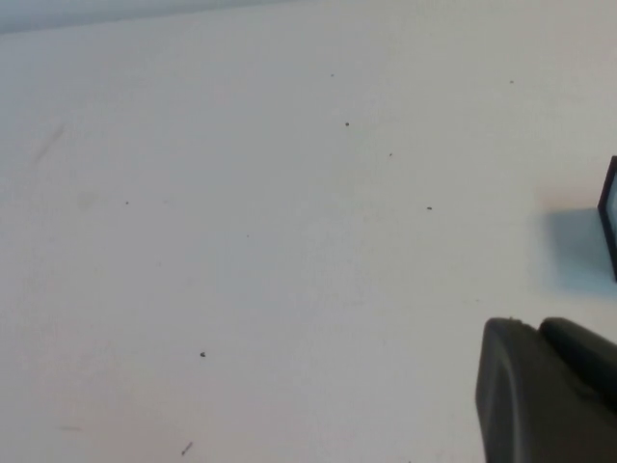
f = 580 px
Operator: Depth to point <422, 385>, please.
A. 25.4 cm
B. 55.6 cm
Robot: A
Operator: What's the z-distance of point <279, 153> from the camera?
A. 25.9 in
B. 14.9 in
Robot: B
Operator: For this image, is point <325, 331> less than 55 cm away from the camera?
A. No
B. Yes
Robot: B
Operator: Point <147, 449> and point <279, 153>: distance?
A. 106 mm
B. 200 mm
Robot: B
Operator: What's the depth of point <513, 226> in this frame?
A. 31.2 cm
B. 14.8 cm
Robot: A
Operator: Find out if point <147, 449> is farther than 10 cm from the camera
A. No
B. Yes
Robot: B
